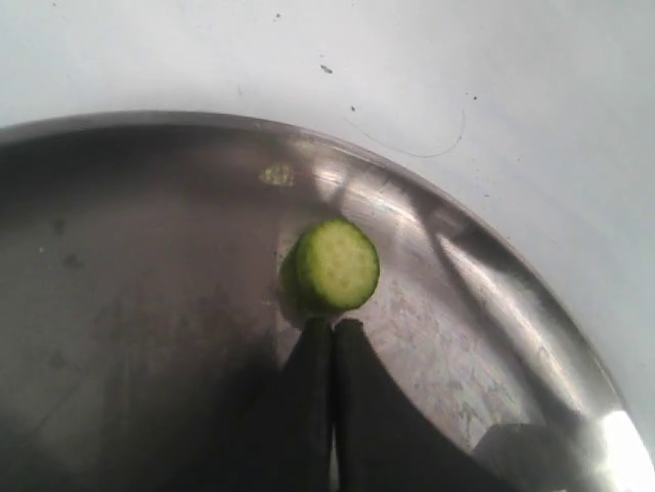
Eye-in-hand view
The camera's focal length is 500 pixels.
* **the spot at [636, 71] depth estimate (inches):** 11.3
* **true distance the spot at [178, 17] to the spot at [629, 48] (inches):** 10.8
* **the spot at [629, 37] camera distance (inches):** 11.9
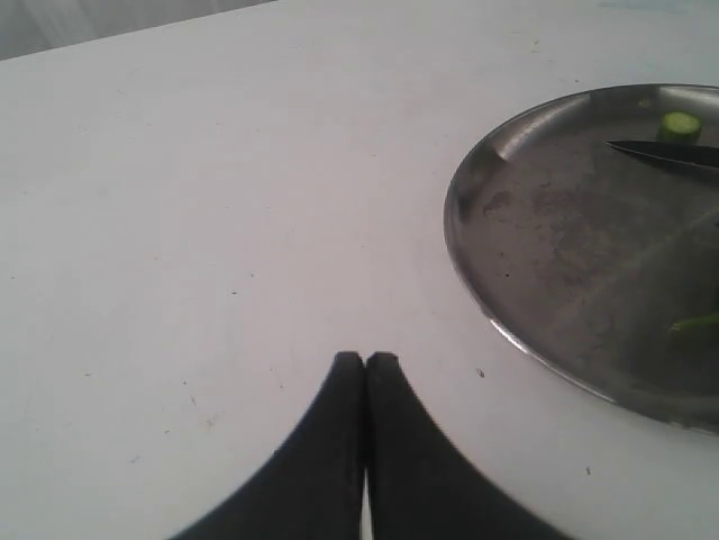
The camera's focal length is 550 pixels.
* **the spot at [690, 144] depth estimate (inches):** 14.0
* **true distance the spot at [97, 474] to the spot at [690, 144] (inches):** 15.1
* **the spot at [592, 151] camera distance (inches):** 14.3
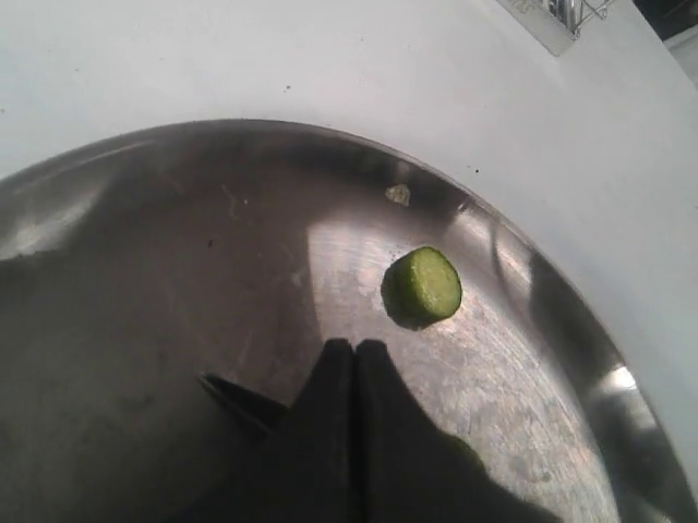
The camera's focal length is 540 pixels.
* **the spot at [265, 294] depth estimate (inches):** 5.6
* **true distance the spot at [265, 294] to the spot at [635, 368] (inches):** 7.0
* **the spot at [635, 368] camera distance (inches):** 9.2
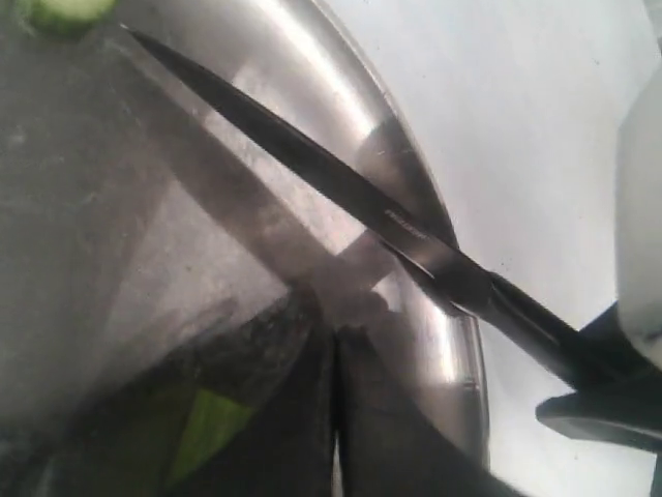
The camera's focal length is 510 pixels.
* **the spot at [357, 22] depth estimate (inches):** 7.4
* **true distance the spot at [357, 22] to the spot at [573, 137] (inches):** 7.3
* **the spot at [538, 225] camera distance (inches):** 9.9
